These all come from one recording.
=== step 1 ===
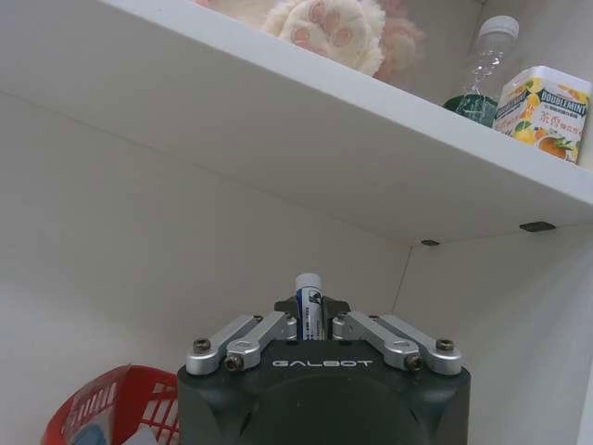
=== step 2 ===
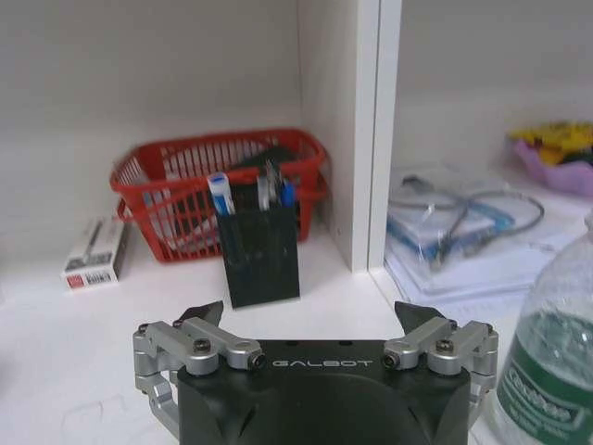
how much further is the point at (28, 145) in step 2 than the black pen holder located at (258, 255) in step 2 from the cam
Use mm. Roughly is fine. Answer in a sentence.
The point at (28, 145) in step 2 sits deeper in the scene than the black pen holder located at (258, 255) in step 2, by 157 millimetres.

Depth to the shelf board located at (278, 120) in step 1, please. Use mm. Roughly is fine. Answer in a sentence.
Relative to the camera, the shelf board located at (278, 120) in step 1 sits at a depth of 220 millimetres.

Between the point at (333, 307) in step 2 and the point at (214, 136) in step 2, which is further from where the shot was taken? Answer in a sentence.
Of the point at (214, 136) in step 2 and the point at (333, 307) in step 2, the more distant from the viewpoint is the point at (214, 136) in step 2.

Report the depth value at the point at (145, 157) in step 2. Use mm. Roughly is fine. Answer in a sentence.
The point at (145, 157) in step 2 has a depth from the camera of 511 millimetres.

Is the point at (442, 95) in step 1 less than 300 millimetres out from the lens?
No

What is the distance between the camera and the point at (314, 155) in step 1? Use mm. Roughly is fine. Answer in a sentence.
In camera coordinates, the point at (314, 155) in step 1 has a depth of 254 millimetres.

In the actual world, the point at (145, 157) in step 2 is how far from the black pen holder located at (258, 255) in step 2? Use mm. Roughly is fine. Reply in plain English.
Straight-line distance, the point at (145, 157) in step 2 to the black pen holder located at (258, 255) in step 2: 271 millimetres.

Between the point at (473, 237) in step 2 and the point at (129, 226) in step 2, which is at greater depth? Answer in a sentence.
Of the two, the point at (473, 237) in step 2 and the point at (129, 226) in step 2, the farther is the point at (129, 226) in step 2.

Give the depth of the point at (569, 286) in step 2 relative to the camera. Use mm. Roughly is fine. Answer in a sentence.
The distance between the lens and the point at (569, 286) in step 2 is 182 millimetres.

